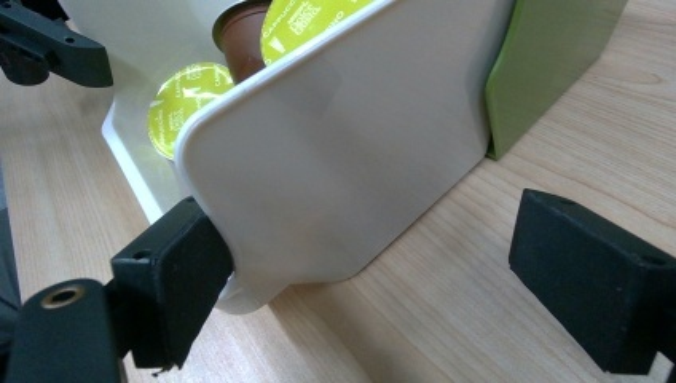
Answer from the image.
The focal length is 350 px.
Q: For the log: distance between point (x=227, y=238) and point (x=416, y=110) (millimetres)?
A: About 70 mm apart.
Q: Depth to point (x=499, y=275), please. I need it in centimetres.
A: About 14.9 cm from the camera.
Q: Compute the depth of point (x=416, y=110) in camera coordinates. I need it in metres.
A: I'd estimate 0.112 m.
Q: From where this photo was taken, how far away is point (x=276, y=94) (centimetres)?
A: 7.4 cm or so.
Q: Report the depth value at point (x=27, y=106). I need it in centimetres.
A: Looks like 30.9 cm.
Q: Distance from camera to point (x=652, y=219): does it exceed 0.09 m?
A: Yes
